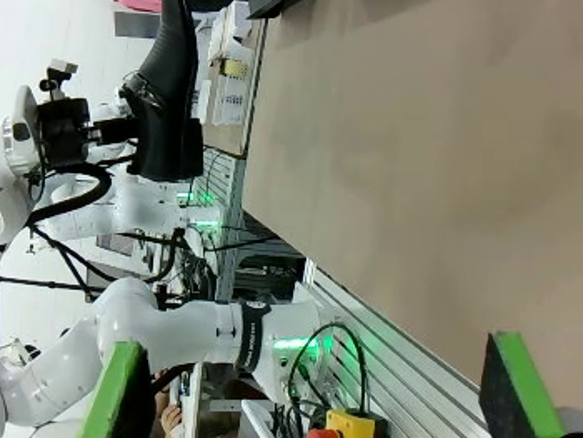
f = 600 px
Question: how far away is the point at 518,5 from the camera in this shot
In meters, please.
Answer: Somewhere near 0.412m.

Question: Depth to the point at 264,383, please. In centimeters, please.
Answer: 106.2cm.

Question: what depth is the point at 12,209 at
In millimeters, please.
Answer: I'd estimate 778mm.

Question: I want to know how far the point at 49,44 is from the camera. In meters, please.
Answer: Estimated at 4.653m.

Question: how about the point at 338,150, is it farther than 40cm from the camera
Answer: yes

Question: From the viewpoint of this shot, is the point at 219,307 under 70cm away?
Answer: no

